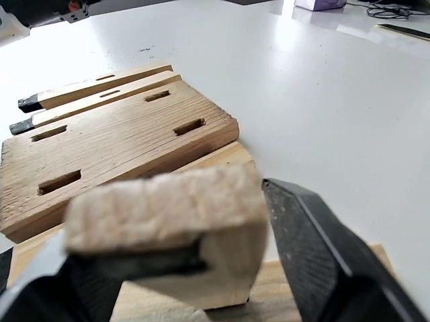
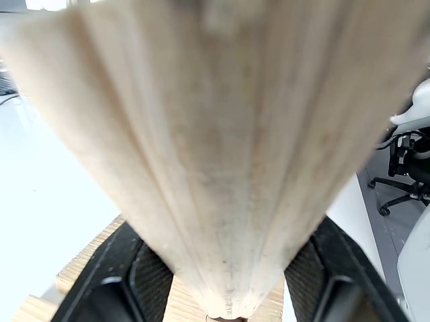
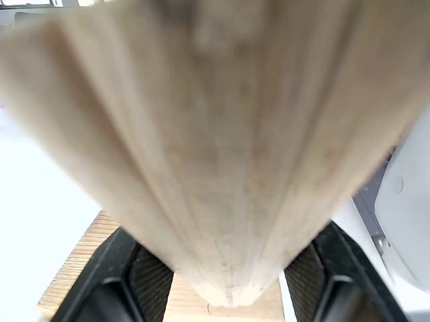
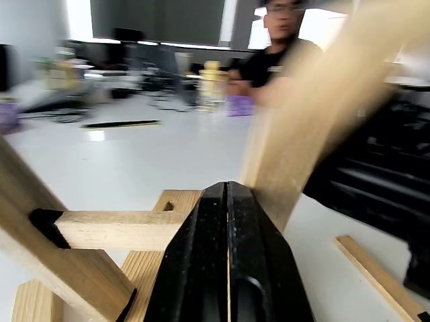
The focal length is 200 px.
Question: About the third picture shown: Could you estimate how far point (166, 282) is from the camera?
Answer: 72 millimetres

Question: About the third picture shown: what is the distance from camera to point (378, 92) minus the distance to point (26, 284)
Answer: -187 millimetres

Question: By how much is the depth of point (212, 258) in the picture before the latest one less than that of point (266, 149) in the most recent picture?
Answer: 21 millimetres

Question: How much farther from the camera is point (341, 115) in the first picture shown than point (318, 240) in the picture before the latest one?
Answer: 196 millimetres

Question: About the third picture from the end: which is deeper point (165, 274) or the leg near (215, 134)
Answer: point (165, 274)

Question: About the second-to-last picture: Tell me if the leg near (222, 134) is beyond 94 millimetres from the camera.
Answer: no

